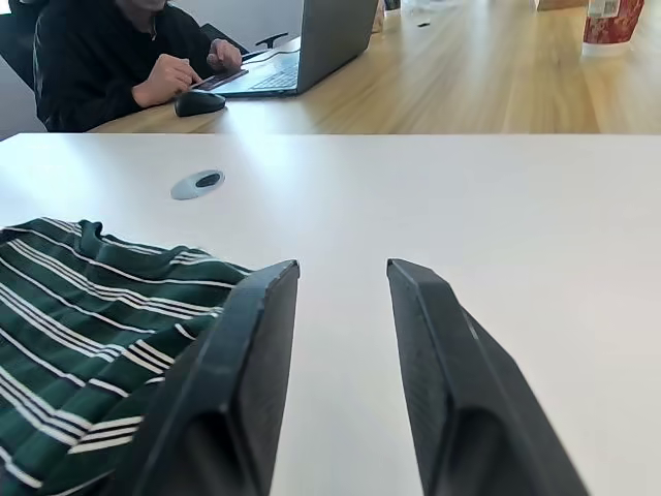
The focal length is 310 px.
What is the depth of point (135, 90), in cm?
74.8
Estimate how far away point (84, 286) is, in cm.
24.2
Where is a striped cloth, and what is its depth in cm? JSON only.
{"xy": [101, 310], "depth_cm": 21.8}
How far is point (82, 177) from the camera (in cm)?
47.3
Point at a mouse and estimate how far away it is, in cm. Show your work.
Pixel: (208, 100)
Opposite edges: (175, 105), (223, 97)
Apparent span = sqrt((223 - 175)^2 + (105 - 97)^2) = 49 px
Real span: about 10.1 cm
Distance from the camera = focal length * real span / apparent span = 310 * 10.1 / 49 = 63.9 cm
